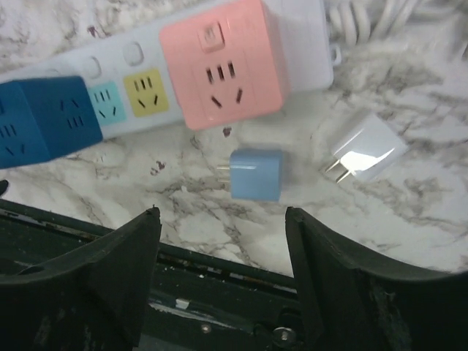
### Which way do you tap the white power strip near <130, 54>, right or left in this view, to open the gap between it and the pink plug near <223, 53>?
left

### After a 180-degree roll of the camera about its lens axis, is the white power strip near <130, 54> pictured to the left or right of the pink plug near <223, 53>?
right

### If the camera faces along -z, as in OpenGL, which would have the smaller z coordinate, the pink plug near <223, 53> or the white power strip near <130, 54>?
the white power strip

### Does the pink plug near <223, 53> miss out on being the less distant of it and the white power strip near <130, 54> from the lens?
no

